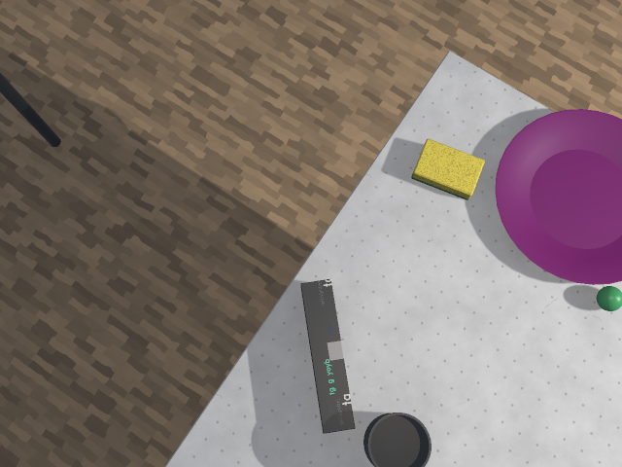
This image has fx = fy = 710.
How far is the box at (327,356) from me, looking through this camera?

Around 3.1 feet.

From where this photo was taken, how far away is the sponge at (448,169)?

Around 3.4 feet.

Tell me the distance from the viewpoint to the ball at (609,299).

Around 3.2 feet.

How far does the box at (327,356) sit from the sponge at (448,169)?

Around 1.1 feet.

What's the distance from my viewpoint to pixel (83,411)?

Around 5.3 feet.

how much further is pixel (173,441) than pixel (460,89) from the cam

Around 1.7 feet.

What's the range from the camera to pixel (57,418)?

Around 5.3 feet.

